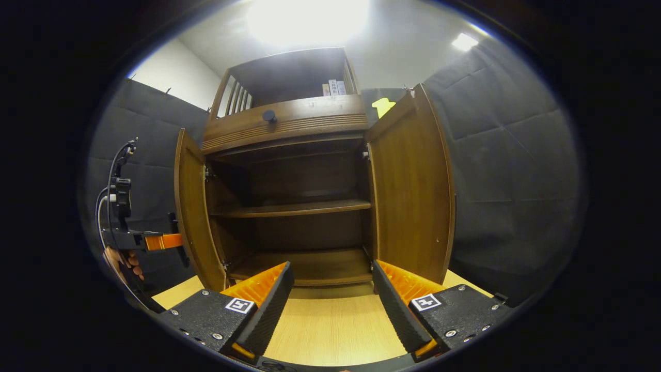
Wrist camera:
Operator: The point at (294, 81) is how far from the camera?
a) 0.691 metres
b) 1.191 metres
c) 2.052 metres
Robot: a) 0.691 metres
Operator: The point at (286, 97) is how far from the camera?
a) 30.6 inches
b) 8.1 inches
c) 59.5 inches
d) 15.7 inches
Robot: a) 30.6 inches
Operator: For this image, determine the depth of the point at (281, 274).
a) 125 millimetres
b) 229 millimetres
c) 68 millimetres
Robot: a) 125 millimetres
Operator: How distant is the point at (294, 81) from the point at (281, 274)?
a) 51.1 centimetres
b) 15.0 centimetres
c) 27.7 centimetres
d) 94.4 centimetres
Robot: d) 94.4 centimetres
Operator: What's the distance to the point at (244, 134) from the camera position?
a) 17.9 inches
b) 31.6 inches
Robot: a) 17.9 inches
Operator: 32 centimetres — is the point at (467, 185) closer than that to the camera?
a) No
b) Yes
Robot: a) No
